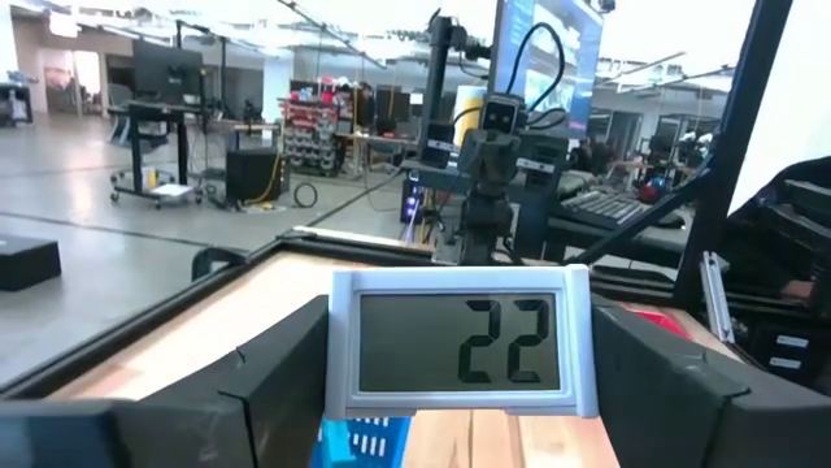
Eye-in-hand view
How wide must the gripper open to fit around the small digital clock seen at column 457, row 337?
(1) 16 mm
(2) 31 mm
2
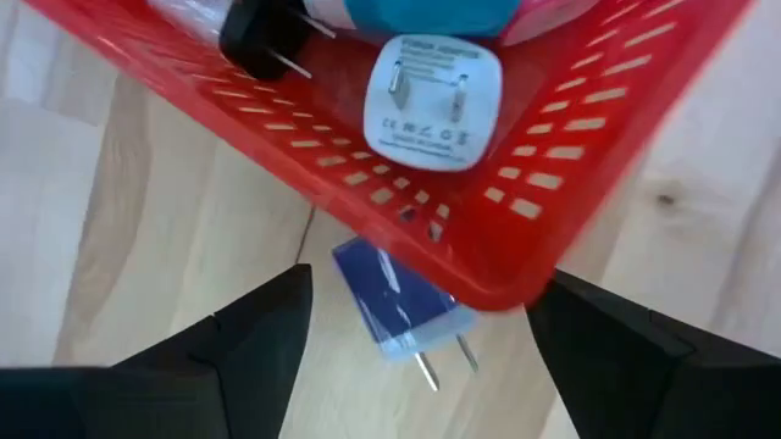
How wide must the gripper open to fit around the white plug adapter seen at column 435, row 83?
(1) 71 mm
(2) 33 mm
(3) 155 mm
2
